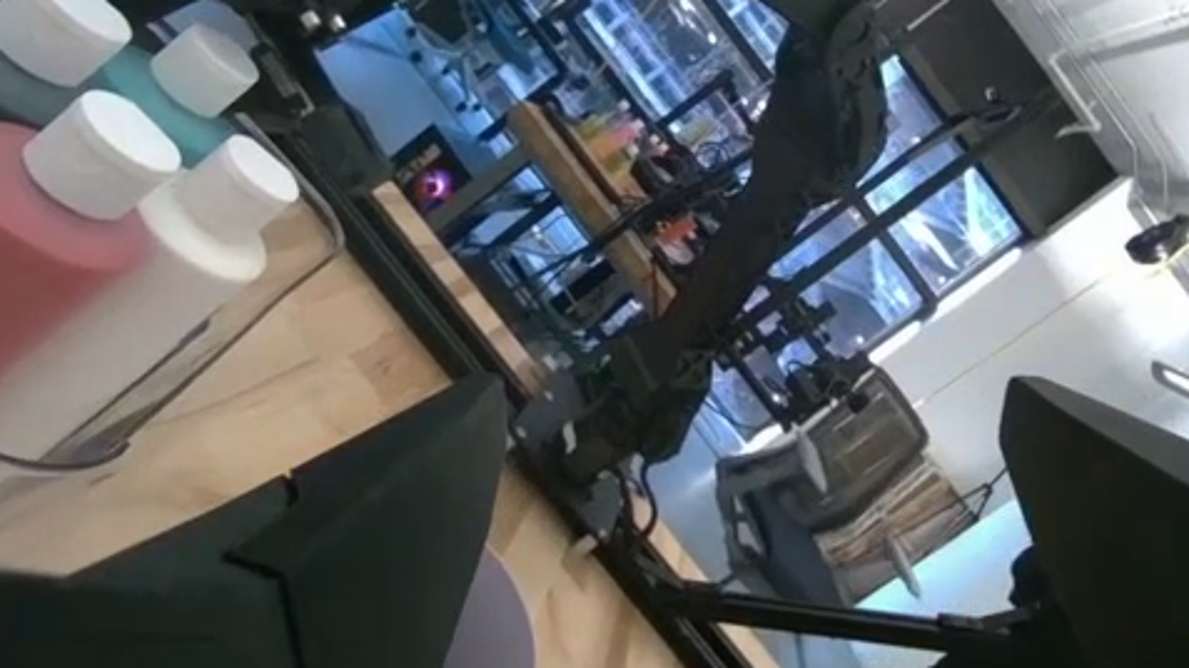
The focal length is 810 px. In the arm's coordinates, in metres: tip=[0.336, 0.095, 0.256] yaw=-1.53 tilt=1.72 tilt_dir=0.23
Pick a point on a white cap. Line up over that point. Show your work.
White cap: pixel (53, 23)
Going straight down, the gripper lands: below the picture
Offset right in the picture ≈ -0.177 m
Offset up in the picture ≈ 0.120 m
Picture right, in the arm's axes = (cos(yaw), sin(yaw)) = (cos(-1.53), sin(-1.53)) = (0.041, -0.999)
Picture up, in the arm's axes = (-sin(yaw), cos(yaw)) = (0.999, 0.041)
Move = offset right × picture right + offset up × picture up = -0.177 × (0.041, -0.999) + 0.120 × (0.999, 0.041) = (0.113, 0.182) m
Target = tip + move = (0.336, 0.095) + (0.113, 0.182) = (0.449, 0.277) m
Distance to move = √(0.113² + 0.182²) = 0.214 m
Already lined up (within 0.02 m)? 0.214 ≥ 0.02, so no
